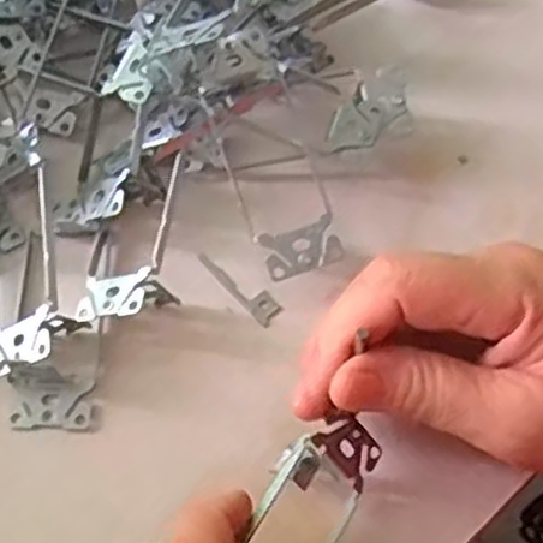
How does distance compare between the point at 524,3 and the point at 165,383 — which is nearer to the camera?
the point at 165,383

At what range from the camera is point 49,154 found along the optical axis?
0.373 m

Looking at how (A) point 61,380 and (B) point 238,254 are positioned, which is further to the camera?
(B) point 238,254

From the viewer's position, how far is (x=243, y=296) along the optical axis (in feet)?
1.161

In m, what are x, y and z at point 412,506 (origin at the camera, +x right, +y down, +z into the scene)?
(0.054, 0.091, 0.320)

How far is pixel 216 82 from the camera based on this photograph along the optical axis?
35.5 centimetres

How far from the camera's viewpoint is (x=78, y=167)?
1.219 feet

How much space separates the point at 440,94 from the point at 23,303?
22.1cm

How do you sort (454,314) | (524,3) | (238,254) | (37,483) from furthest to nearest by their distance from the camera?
(524,3), (238,254), (37,483), (454,314)

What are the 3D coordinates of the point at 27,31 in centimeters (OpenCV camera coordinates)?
(-11.0, -10.8, 37.1)

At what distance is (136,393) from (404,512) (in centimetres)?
11.5

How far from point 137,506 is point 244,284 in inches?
4.05

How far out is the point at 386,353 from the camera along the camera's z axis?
0.911 feet

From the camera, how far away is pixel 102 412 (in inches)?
12.80

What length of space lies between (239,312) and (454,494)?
0.113m

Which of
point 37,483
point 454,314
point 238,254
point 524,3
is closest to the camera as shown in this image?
point 454,314

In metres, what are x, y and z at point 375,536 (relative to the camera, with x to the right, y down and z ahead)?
(0.039, 0.100, 0.311)

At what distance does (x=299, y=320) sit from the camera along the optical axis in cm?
34.8

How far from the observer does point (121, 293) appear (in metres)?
0.326

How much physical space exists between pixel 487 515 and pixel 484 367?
0.072m

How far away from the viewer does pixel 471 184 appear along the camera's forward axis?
0.389 meters

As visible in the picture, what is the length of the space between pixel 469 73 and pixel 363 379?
0.206m

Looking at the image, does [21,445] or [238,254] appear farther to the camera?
[238,254]
